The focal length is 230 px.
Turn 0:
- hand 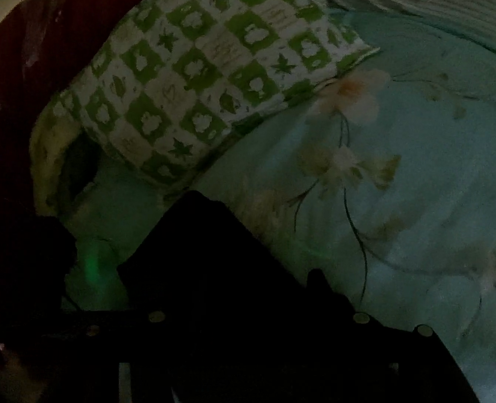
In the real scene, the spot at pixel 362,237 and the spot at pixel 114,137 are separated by 26 cm, point to point.
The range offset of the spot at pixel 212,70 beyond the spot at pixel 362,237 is 6 cm.
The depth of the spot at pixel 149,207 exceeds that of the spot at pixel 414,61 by 12 cm.
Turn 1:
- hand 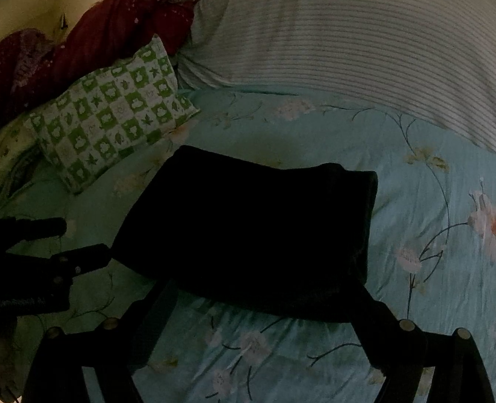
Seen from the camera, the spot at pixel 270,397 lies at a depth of 12 cm.
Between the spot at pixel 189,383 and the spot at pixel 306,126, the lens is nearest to the spot at pixel 189,383.
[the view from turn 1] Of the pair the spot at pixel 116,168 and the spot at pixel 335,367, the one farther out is the spot at pixel 116,168.
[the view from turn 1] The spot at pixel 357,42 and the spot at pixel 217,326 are 45 cm apart.
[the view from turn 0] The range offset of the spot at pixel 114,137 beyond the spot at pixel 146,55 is 5 cm.
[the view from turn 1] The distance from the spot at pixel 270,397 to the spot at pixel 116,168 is 44 cm.
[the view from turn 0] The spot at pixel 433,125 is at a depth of 14 cm.
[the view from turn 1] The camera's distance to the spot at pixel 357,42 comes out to 28 cm.
